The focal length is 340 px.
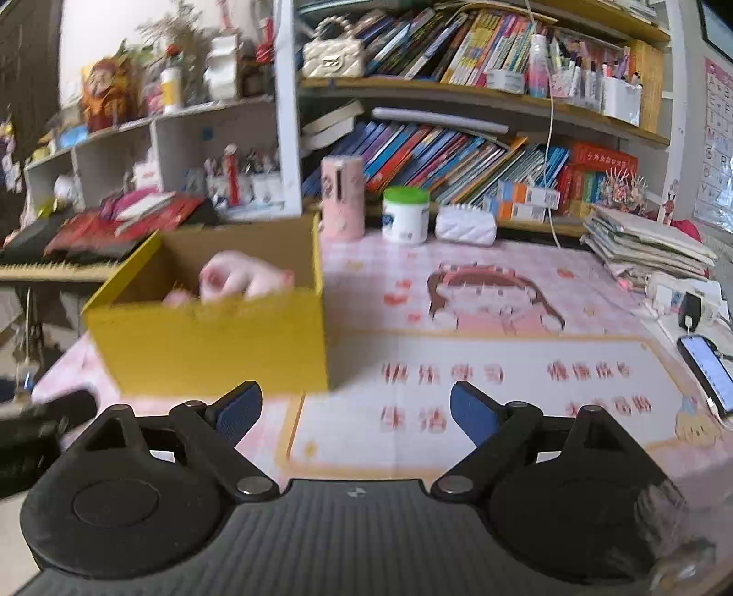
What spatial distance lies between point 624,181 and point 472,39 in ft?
1.66

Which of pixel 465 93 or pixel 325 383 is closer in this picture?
pixel 325 383

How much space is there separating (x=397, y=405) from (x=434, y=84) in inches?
24.01

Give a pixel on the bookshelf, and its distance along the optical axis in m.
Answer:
(481, 92), 0.565 m

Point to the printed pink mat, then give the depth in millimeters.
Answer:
(504, 376), 347 millimeters

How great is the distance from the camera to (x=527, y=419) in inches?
3.04

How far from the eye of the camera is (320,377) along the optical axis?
0.32 m

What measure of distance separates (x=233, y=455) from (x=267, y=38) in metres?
0.89

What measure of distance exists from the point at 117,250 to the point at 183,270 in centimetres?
23.9

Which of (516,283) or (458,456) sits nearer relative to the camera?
(458,456)

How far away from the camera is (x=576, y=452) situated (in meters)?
0.06

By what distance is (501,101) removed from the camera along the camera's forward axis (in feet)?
2.08

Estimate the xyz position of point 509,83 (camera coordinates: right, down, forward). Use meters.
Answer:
(0.312, -0.440, 0.527)

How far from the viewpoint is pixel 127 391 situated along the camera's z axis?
1.004 ft

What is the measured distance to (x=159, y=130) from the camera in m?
0.74

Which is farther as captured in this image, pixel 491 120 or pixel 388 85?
pixel 491 120

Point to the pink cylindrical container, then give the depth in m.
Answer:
[342, 197], 0.624 m

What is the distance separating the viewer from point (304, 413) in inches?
12.27

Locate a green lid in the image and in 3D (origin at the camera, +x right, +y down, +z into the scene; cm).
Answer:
(406, 195), at (10.1, -20.4, 61.9)

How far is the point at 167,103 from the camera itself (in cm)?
68.7

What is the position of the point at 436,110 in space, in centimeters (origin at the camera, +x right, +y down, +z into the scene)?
(19.2, -44.7, 68.5)
